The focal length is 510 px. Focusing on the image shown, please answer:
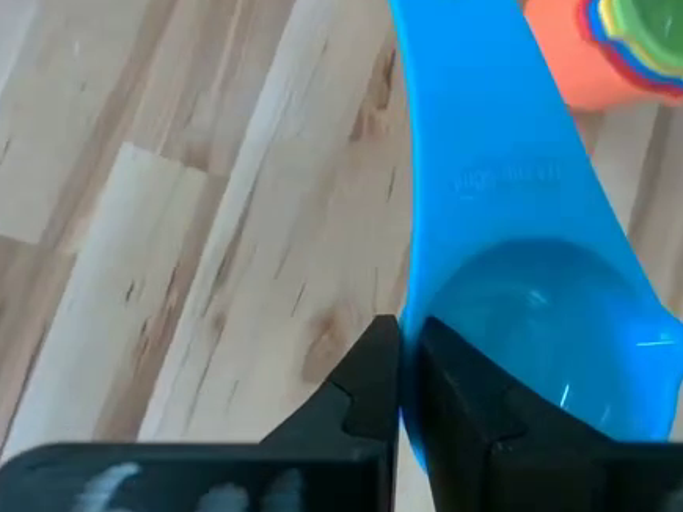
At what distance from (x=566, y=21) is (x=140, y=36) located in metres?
0.189

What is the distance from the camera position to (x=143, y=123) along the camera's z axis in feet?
0.689

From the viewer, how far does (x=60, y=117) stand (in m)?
0.201

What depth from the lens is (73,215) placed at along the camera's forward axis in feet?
0.663

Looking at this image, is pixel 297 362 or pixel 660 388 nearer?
pixel 660 388

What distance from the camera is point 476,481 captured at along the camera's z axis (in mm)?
64

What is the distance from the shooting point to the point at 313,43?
232mm

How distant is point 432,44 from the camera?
11.0 cm

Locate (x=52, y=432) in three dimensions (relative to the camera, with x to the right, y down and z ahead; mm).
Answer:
(-112, 69, 201)

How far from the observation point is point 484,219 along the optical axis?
10.5 centimetres

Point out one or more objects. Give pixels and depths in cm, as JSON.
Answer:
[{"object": "handle", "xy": [487, 138], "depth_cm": 10.7}]

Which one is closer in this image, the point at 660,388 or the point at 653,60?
the point at 660,388

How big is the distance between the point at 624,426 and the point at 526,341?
2.7 cm

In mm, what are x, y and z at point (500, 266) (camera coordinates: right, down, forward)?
(34, 2, 109)

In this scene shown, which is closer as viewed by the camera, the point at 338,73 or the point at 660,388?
the point at 660,388

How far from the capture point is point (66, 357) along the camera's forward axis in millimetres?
202

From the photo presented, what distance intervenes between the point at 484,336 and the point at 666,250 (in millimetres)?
254

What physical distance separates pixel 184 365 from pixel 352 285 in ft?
0.266
